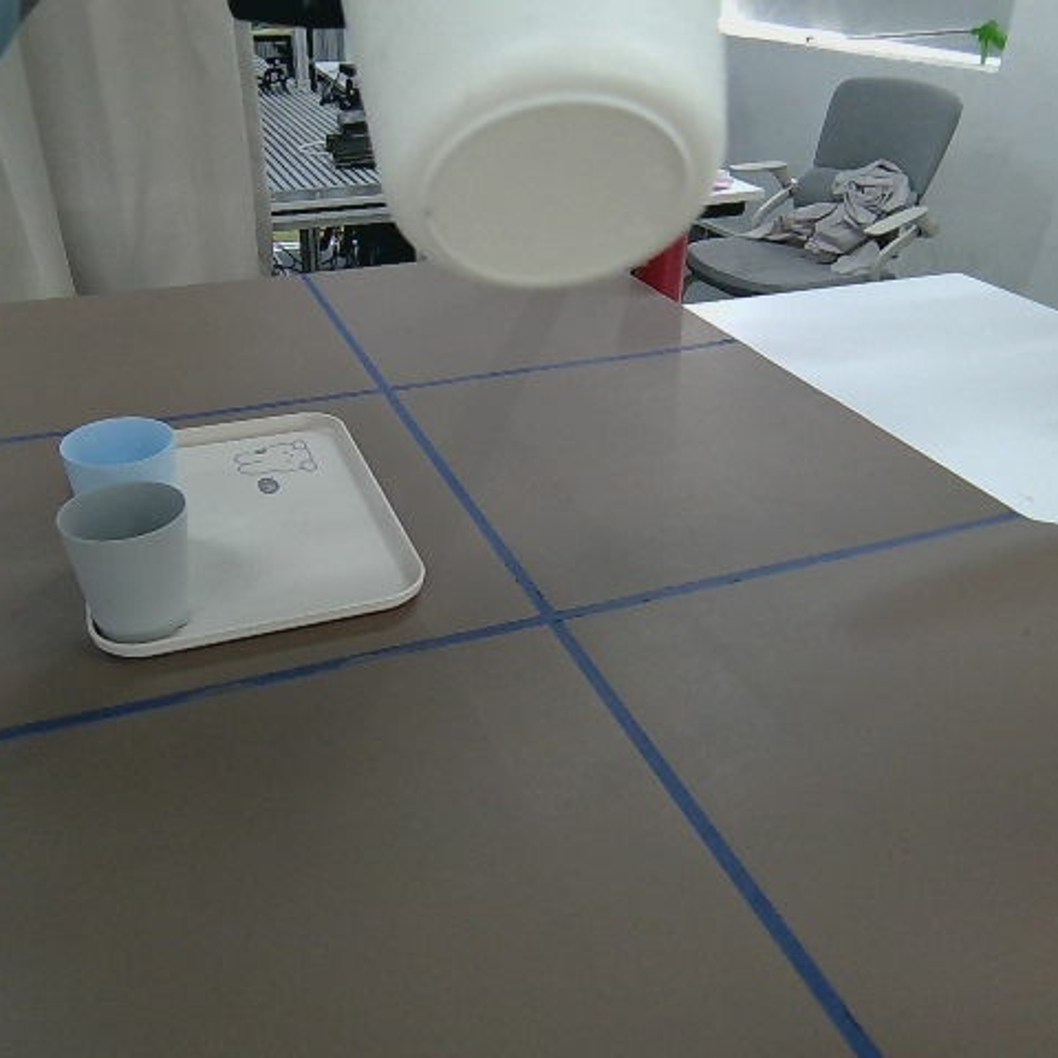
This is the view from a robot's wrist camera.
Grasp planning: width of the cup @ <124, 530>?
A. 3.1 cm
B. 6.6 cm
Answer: B.
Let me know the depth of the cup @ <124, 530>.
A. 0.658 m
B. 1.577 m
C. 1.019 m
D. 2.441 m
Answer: A.
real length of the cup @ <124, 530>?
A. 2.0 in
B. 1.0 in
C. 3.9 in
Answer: C.
